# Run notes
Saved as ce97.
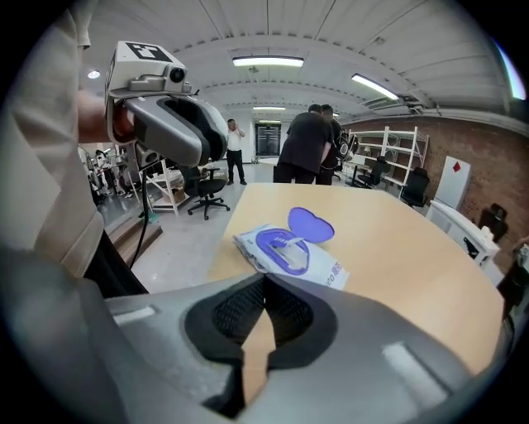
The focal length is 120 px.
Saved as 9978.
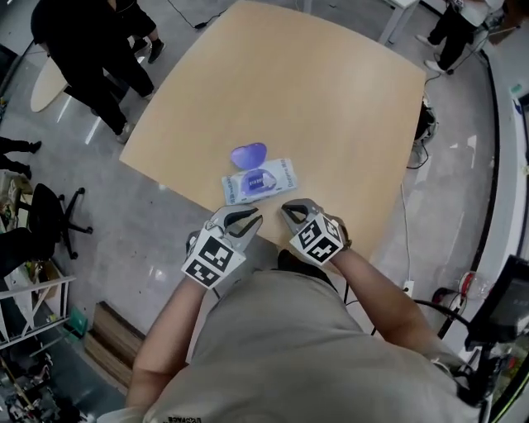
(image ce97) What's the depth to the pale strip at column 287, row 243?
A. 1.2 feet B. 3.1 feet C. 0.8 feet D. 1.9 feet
C.
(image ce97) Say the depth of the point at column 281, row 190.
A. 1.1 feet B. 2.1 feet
B.
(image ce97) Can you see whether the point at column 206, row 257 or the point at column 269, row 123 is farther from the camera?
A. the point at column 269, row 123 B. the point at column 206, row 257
A.
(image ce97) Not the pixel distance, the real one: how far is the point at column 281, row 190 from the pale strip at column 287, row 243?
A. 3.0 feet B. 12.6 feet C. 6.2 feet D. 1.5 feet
D.
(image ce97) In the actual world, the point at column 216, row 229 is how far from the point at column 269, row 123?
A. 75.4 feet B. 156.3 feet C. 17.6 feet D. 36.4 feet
C.
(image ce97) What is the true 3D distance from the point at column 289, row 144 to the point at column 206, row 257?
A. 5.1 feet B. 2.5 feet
A.
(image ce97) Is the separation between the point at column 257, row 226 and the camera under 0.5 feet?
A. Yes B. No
B.
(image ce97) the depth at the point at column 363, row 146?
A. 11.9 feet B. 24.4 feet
A.
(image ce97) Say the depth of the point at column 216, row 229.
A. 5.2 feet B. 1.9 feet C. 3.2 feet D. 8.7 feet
A.
